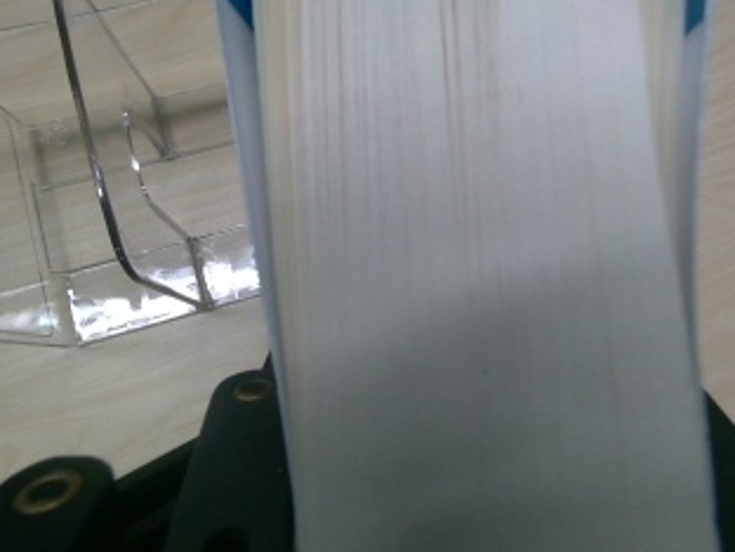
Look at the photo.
What's the distance from my viewpoint to the pages @ (465, 255)? Not visible? Then just say 'NOT_FOUND'.
6.0 cm.
Now find how far the surface at (392, 255) is from the surface at (488, 281).
1.2 cm.
